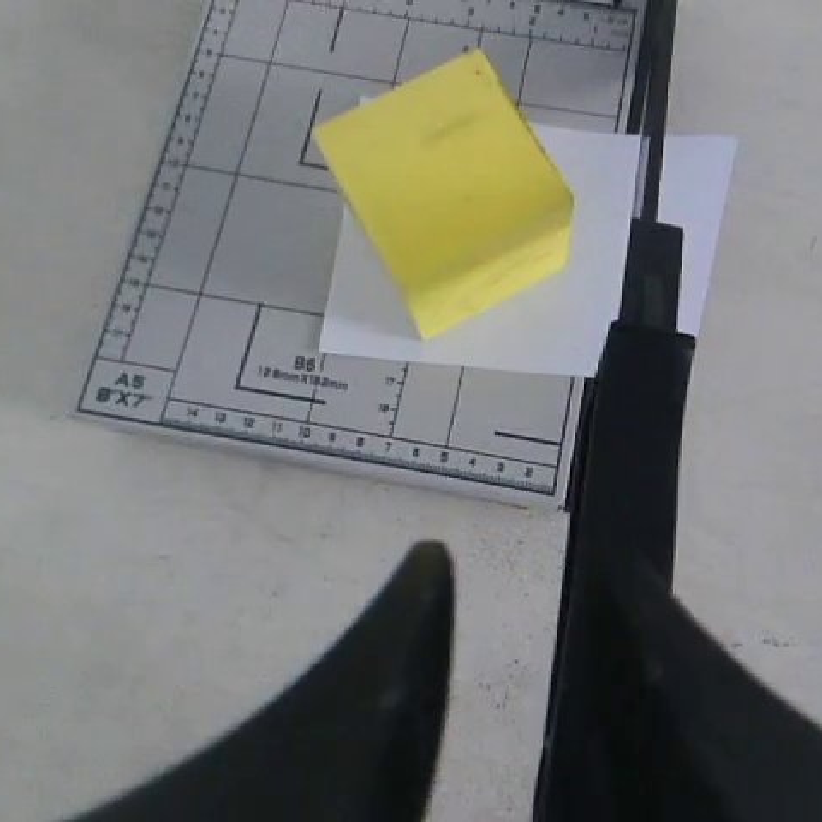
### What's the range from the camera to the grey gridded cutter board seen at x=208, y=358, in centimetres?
Around 30.3 cm.

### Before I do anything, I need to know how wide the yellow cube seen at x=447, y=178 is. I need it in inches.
Around 2.3 in.

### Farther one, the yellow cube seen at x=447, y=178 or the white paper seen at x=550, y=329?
The white paper.

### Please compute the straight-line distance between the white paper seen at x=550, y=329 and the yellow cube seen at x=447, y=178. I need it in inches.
Around 2.9 in.

